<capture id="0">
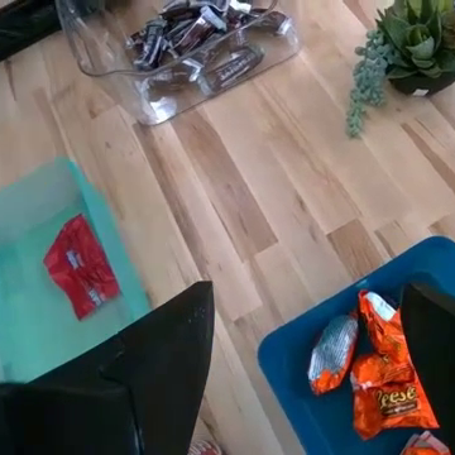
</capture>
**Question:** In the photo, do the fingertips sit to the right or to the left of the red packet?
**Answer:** right

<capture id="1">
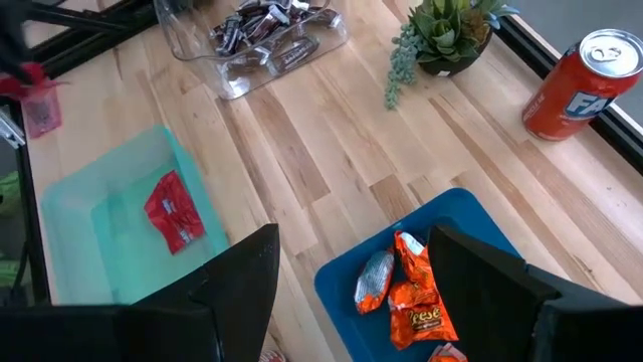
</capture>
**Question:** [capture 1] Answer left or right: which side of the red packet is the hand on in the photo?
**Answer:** right

